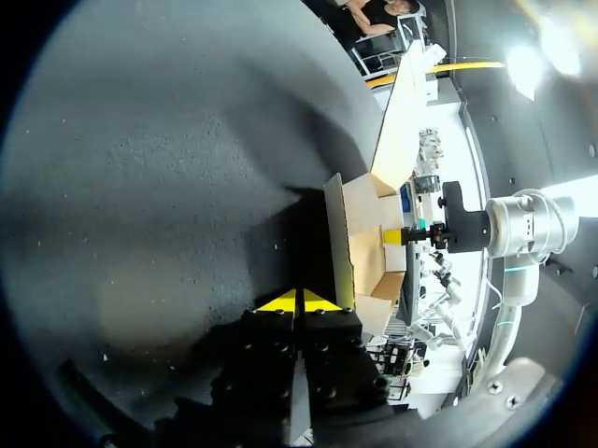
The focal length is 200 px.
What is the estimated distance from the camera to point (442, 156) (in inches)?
146.15

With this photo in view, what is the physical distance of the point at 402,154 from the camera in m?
0.206

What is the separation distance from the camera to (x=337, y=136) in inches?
8.18

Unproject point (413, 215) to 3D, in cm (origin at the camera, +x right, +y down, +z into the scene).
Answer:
(250.6, -8.8, 388.4)

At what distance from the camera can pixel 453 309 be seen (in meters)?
1.030

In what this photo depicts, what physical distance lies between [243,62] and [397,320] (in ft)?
6.915

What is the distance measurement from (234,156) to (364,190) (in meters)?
0.107

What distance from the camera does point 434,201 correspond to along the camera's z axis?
387.8 centimetres

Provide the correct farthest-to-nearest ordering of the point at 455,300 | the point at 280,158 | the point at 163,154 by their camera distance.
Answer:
the point at 455,300
the point at 280,158
the point at 163,154

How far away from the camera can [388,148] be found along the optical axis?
0.157 meters

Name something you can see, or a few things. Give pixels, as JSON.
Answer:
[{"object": "box", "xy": [363, 233]}]

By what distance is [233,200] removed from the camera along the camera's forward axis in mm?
88

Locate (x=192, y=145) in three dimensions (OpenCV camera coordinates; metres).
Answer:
(-0.046, -0.032, 0.071)

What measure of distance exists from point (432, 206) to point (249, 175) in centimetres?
491.1

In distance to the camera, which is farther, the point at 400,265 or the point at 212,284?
the point at 400,265

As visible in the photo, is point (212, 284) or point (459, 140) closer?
point (212, 284)

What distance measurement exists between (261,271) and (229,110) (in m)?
0.086

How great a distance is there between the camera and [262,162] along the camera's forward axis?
4.18 inches
